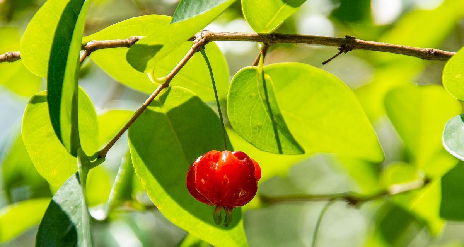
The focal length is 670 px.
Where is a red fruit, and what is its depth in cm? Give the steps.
Location: (223, 180)
Edge pixels: (187, 184), (260, 177)
Size in the image = √((260 − 187)² + (184 − 177)²) = 73 px
Real size ≈ 2.2 cm
Depth = focal length × real size / size in the image = 670 × 2.2 / 73 = 20.2 cm
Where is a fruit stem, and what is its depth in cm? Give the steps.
Location: (215, 95)
Edge pixels: (203, 46), (227, 149)
Size in the image = √((227 − 203)² + (149 − 46)²) = 106 px
Real size ≈ 3.3 cm
Depth = focal length × real size / size in the image = 670 × 3.3 / 106 = 20.9 cm
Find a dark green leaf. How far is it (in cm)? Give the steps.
Location: (174, 159)
Edge pixels: (159, 97), (205, 240)
Size in the image = √((205 − 159)² + (240 − 97)²) = 150 px
Real size ≈ 4.9 cm
Depth = focal length × real size / size in the image = 670 × 4.9 / 150 = 21.9 cm
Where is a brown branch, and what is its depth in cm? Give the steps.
Location: (348, 196)
Edge pixels: (263, 202), (429, 182)
Size in the image = √((429 − 263)² + (202 − 182)²) = 167 px
Real size ≈ 7.2 cm
Depth = focal length × real size / size in the image = 670 × 7.2 / 167 = 28.9 cm
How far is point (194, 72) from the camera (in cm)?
25.1
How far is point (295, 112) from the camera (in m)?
0.242
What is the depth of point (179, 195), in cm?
21.6
